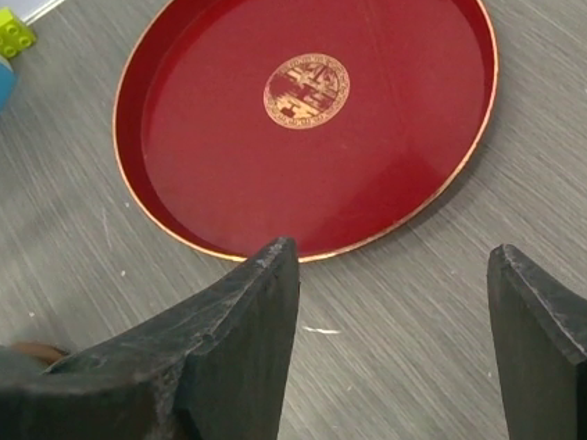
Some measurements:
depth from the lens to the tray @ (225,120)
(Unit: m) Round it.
0.49 m
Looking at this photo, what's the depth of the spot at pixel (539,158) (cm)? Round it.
40 cm
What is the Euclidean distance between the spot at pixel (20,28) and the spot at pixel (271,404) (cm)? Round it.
56 cm
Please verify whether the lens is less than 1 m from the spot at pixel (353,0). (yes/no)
yes
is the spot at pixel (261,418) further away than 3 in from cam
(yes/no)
yes
